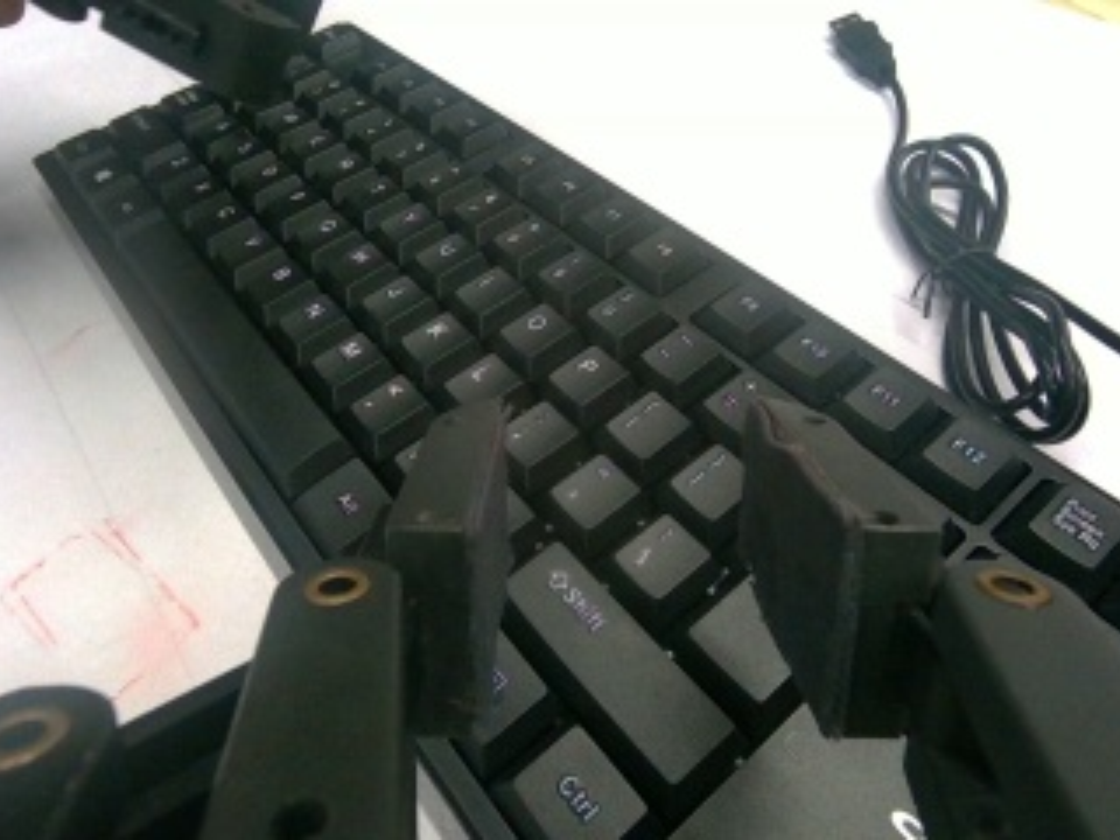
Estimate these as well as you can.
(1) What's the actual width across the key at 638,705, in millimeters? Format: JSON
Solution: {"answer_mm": 16}
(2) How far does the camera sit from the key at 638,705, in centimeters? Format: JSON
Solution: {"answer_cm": 12.4}
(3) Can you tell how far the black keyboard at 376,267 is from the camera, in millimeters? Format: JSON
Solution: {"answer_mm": 197}
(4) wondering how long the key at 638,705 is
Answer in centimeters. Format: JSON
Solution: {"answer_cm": 4.7}
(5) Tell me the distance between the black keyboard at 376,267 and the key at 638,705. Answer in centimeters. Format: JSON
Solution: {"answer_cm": 12.8}
